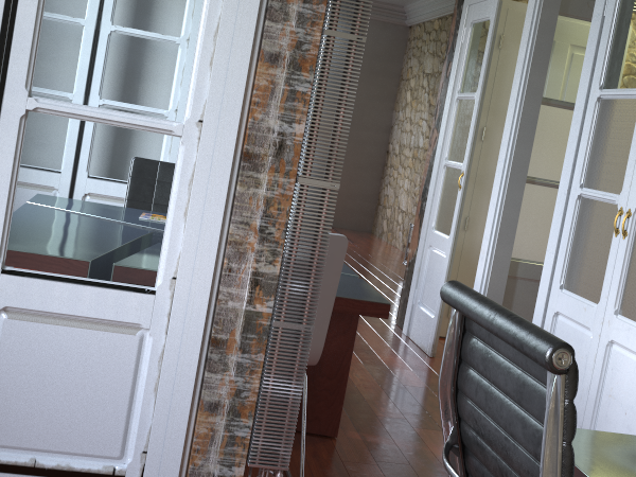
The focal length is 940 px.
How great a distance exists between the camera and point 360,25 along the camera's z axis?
2.48 m

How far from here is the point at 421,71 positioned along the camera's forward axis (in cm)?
1143

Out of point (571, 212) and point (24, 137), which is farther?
point (571, 212)

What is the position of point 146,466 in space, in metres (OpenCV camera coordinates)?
(-0.46, 0.62, 2.58)

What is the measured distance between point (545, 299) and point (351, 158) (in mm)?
8342

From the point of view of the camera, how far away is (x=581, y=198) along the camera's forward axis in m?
4.06

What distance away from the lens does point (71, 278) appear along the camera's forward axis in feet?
8.20

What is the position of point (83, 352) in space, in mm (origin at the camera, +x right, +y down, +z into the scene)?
(-627, 303, 2533)

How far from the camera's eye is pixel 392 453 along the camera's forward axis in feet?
12.5

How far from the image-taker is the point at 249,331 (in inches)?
101

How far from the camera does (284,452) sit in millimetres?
2609

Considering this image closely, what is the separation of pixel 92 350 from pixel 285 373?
1.71ft

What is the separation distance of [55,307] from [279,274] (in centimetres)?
60

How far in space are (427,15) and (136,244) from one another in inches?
364

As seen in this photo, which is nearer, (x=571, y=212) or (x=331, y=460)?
(x=331, y=460)

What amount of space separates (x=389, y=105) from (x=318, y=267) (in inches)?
396

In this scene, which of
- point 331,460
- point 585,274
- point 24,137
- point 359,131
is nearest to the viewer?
point 24,137

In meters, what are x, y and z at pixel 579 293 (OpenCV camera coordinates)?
(1.10, 0.23, 3.96)

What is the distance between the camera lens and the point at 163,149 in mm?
2495

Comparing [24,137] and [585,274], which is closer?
[24,137]

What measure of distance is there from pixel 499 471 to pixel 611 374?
7.72ft

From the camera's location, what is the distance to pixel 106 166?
2.48 m

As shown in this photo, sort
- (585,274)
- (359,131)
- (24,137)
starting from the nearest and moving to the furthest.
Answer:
(24,137), (585,274), (359,131)
